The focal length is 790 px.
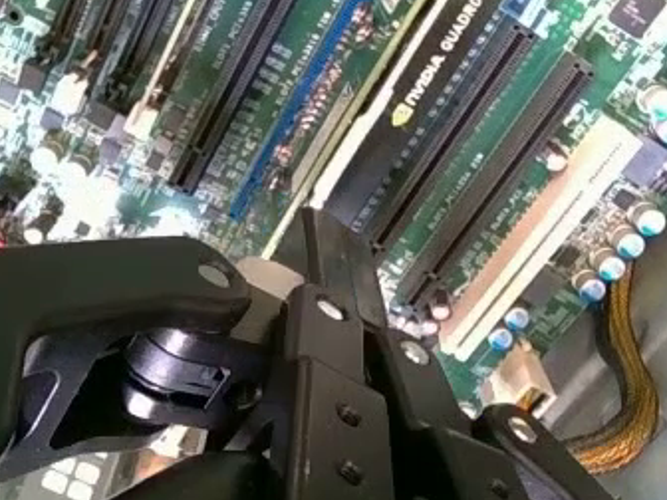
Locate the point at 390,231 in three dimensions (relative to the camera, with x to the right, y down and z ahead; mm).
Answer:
(17, -6, 242)

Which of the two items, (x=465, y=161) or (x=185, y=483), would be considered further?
(x=465, y=161)

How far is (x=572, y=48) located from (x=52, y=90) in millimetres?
148

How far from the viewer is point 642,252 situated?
25.7cm

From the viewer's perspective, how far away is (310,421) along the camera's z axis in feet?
0.28

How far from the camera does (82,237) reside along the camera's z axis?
0.814 ft

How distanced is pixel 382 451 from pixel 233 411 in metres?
0.03

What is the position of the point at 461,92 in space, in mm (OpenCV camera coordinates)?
(36, -44, 225)

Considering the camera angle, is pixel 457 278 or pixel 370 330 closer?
pixel 370 330

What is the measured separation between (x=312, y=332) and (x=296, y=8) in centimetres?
13.1

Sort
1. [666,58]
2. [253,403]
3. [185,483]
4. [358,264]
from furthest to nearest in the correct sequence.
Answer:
[666,58] > [358,264] > [253,403] > [185,483]

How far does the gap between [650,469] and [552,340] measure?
6.0 cm

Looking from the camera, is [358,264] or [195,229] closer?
[358,264]

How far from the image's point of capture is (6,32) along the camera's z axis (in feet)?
0.72

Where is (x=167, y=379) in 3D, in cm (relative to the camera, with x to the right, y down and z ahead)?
(-2.4, 1.9, 11.1)

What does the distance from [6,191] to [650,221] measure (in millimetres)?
195

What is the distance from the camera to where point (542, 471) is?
0.11 m

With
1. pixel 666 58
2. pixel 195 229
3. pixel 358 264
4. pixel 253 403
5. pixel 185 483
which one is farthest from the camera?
pixel 195 229

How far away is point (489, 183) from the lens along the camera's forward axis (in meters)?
0.24

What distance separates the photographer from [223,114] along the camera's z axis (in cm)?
22.9

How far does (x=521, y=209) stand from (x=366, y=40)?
0.231 ft

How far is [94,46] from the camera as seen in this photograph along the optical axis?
0.712 feet

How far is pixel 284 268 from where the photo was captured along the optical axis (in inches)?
5.54
